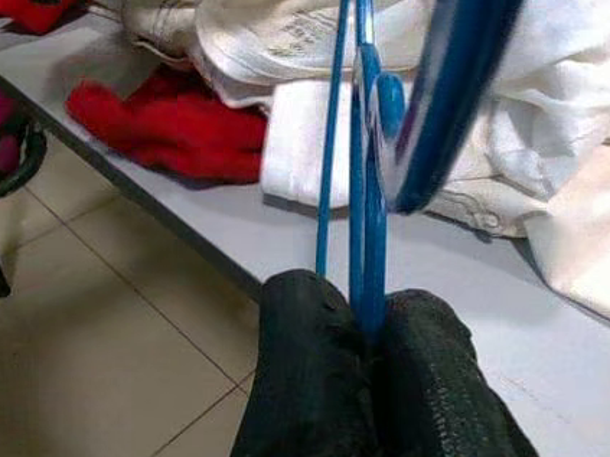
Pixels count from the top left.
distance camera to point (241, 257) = 292 millimeters
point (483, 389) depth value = 67 millimeters
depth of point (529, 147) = 287 millimeters
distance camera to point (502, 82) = 282 millimeters
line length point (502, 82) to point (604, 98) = 50 millimeters
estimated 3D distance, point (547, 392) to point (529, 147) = 120 millimeters
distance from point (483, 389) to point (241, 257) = 232 millimeters
